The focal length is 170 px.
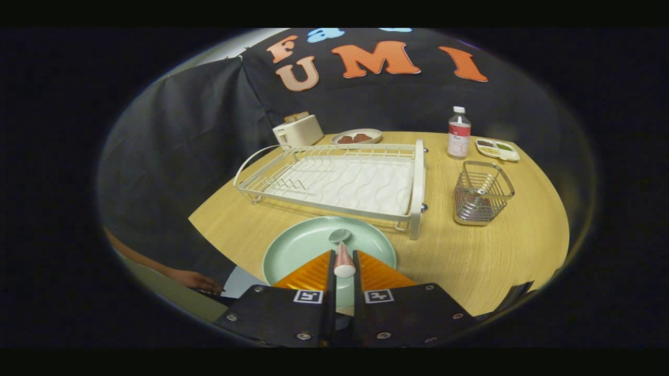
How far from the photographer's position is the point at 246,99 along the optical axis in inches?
31.78

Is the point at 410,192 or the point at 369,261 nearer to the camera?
the point at 369,261

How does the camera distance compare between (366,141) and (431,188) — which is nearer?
(431,188)

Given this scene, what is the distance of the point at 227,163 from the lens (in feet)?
3.01

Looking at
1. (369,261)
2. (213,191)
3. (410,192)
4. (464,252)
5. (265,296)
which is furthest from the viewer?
(213,191)

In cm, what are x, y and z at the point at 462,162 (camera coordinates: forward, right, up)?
(38.1, 34.2, 10.5)

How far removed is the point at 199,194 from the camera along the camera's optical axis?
795 mm

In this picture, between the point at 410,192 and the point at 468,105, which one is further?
the point at 468,105

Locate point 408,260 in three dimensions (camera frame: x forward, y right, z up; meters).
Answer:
(0.244, 0.112, -0.122)

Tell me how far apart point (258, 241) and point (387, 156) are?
42.1 cm

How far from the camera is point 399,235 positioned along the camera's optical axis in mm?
284

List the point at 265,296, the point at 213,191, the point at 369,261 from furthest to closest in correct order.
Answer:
the point at 213,191 > the point at 369,261 > the point at 265,296

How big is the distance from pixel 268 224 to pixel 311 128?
1.656 feet

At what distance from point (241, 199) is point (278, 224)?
23.3cm

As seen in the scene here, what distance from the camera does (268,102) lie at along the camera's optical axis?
84.7cm

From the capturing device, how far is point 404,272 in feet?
0.76

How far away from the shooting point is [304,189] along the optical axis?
1.457ft

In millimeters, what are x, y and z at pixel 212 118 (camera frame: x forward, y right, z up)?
(718, -758, 528)

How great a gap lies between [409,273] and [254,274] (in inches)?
11.35

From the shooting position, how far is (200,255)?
32.26 inches

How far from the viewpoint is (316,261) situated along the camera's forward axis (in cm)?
11.8

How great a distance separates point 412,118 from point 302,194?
56.1 cm

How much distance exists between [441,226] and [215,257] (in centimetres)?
135.9
